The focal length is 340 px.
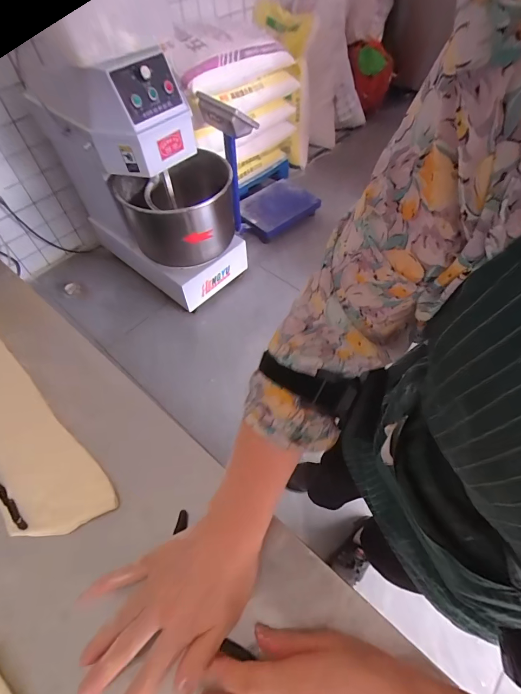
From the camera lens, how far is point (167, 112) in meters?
1.117

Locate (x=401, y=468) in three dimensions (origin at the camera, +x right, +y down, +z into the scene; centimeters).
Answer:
(15.6, 13.5, 37.9)

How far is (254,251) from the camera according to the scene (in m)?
1.927

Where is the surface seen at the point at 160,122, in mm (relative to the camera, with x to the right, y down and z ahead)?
(-321, -722, 1099)

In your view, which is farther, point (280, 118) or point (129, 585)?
point (280, 118)

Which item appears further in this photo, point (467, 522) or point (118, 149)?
point (118, 149)

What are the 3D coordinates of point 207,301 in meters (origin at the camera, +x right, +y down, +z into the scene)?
(-0.252, -0.216, 1.616)

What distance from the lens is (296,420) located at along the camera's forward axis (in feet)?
0.915

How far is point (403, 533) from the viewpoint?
496 millimetres

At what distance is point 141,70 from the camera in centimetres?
103.9

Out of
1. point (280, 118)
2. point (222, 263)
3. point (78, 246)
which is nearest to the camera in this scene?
point (222, 263)

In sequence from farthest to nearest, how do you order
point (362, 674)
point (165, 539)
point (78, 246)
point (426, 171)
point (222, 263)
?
point (78, 246) > point (222, 263) > point (165, 539) > point (362, 674) > point (426, 171)

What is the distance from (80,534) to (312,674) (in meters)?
0.251

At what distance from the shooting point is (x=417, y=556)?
1.562 feet

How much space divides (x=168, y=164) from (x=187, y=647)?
1.348 metres

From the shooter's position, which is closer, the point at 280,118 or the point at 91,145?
the point at 91,145

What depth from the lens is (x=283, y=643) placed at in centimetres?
27.9

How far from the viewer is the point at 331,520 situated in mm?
1036

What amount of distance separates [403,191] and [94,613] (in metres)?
0.410

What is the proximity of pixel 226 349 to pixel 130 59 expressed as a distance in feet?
3.504

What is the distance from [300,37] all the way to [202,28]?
0.715 metres

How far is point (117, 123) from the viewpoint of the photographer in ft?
3.460

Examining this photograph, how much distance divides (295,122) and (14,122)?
158.4 centimetres
